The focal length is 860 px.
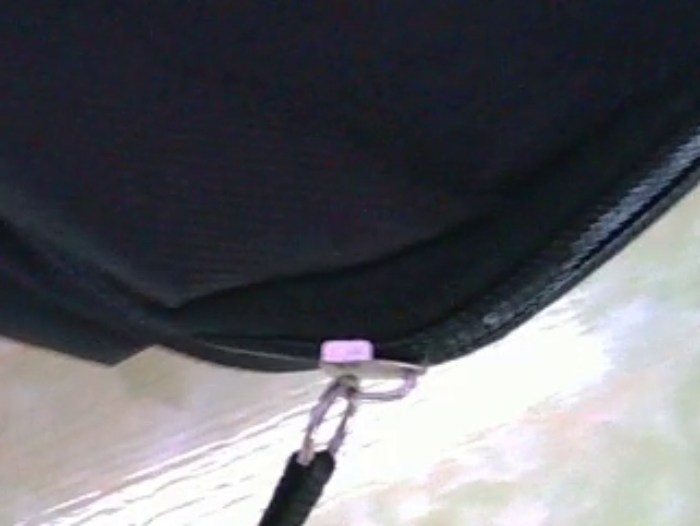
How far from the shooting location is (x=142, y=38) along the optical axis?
141 millimetres

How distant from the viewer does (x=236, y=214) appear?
5.84 inches

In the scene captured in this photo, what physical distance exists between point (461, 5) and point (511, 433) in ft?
0.306

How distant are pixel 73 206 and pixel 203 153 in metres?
0.024

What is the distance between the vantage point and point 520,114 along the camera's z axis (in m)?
0.162

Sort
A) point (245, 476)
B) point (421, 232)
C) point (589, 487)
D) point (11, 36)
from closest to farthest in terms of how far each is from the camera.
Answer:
point (11, 36) < point (421, 232) < point (245, 476) < point (589, 487)

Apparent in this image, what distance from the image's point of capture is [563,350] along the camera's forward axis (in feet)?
0.646

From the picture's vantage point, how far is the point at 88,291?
0.140 m

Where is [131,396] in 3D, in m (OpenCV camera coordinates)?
(-0.043, 0.026, 0.165)

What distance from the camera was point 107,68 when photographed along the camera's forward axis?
0.457 feet

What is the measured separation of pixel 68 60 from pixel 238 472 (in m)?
0.089

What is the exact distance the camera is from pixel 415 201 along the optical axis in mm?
157

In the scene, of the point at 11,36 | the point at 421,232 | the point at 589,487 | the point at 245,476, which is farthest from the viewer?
the point at 589,487

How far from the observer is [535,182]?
0.160m

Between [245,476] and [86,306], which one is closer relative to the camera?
[86,306]

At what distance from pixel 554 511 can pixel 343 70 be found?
0.380 feet

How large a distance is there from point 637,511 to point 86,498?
0.430ft

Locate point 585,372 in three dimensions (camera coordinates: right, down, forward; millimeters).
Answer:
(52, 25, 200)

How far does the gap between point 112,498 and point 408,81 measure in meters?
0.099

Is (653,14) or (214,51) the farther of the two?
(653,14)

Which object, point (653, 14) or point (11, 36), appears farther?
point (653, 14)

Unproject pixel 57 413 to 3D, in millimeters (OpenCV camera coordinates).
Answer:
(-57, 29, 160)

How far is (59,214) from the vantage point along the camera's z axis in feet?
0.450
